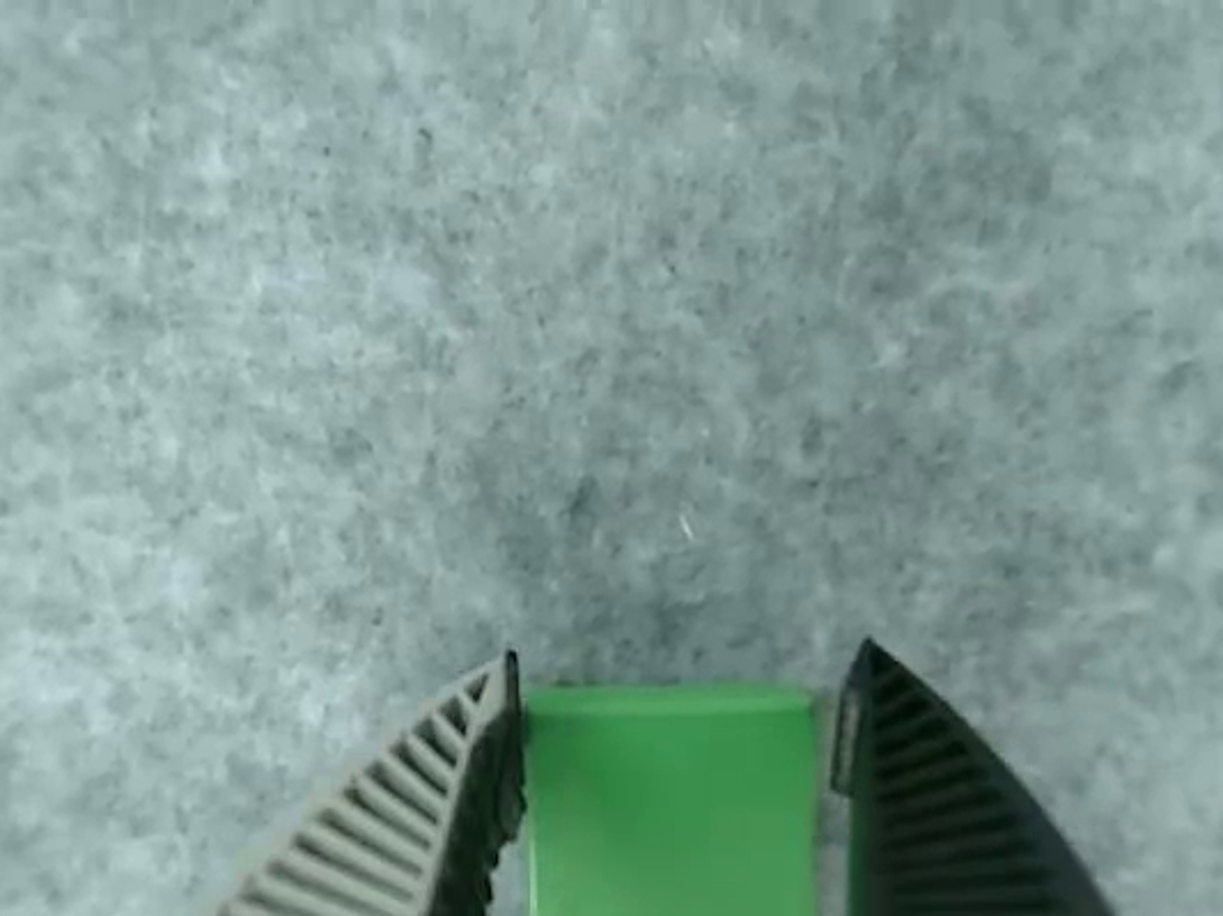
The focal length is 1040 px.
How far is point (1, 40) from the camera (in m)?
0.12
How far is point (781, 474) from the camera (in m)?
0.14
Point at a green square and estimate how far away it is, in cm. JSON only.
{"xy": [671, 820], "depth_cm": 12.6}
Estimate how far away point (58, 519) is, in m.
0.12
